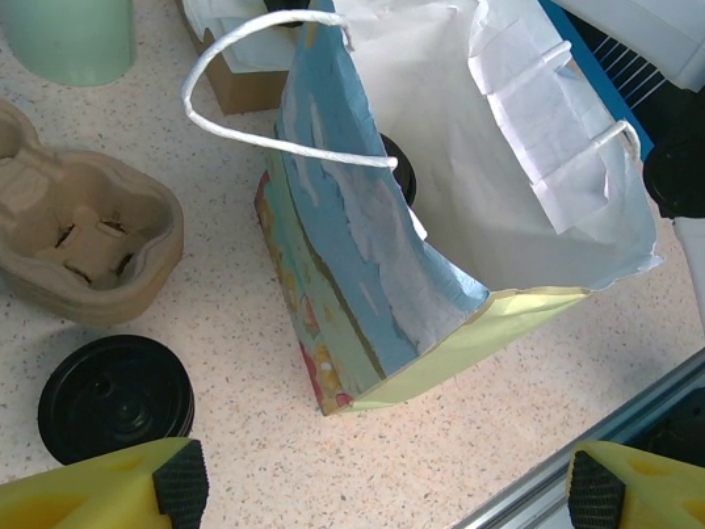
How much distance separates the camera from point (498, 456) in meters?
0.46

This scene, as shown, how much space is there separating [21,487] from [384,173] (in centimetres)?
17.2

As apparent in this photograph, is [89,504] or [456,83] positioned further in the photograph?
[456,83]

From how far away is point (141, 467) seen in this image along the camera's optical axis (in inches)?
3.06

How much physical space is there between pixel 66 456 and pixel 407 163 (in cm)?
30.1

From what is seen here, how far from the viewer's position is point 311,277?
360 millimetres

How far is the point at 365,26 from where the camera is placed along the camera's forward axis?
0.33m

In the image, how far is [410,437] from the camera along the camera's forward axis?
440 mm

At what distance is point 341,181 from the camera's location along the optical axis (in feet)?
0.87

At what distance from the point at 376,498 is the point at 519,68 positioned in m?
0.34

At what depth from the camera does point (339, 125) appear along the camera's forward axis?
0.815ft

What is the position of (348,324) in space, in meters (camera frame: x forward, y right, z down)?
(0.323, -0.002, 0.038)

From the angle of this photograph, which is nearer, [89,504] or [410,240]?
[89,504]

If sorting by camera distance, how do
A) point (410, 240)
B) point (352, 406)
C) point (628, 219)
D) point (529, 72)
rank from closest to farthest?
point (410, 240) → point (628, 219) → point (529, 72) → point (352, 406)

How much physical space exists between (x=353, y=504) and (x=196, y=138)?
0.36 metres

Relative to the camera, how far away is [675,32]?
0.31m

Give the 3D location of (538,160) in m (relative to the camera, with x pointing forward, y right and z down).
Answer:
(0.303, 0.112, -0.062)

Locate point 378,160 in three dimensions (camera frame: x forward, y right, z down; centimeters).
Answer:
(20.9, 1.1, -4.2)

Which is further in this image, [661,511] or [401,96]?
[401,96]

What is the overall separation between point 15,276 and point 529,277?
12.77 inches

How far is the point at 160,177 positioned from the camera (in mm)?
468

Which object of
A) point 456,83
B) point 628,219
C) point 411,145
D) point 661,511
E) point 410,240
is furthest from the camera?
point 411,145

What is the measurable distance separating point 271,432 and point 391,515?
4.70 inches
